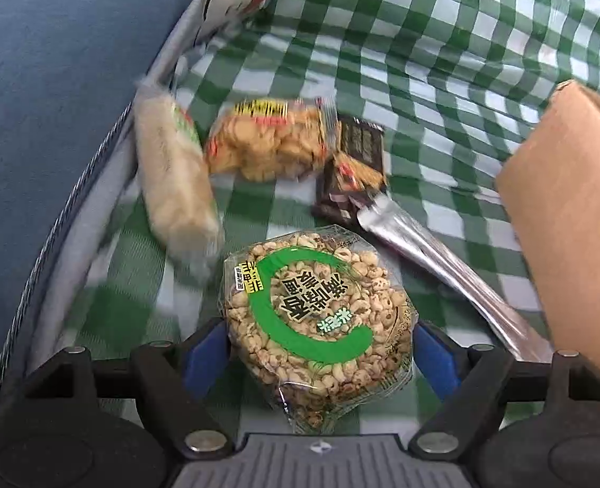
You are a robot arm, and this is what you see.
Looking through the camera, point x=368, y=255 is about 161 mm away.
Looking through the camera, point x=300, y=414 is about 128 mm away.
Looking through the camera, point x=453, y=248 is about 280 mm away.
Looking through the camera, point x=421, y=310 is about 236 mm away.
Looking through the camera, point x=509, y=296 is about 265 mm away.
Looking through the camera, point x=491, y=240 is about 298 mm away.
